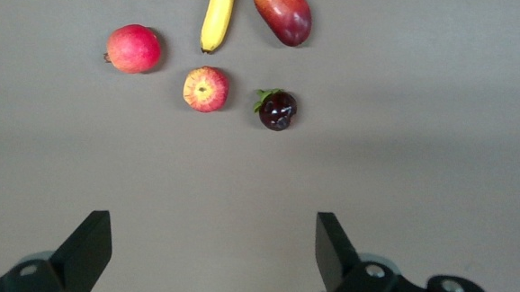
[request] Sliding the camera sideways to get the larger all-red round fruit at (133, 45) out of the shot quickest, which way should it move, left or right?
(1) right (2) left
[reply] (1)
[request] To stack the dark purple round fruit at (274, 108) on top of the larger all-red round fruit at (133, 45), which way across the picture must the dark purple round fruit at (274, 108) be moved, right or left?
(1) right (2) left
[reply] (2)
